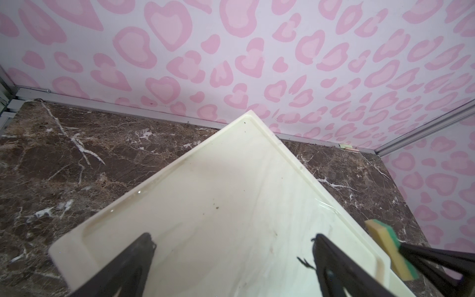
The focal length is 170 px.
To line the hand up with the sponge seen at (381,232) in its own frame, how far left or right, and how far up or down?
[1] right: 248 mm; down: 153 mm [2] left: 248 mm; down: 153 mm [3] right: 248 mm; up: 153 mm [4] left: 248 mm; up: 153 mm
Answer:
[1] right: 248 mm; down: 153 mm
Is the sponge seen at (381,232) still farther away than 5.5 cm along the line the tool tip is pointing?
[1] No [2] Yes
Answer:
[2] Yes
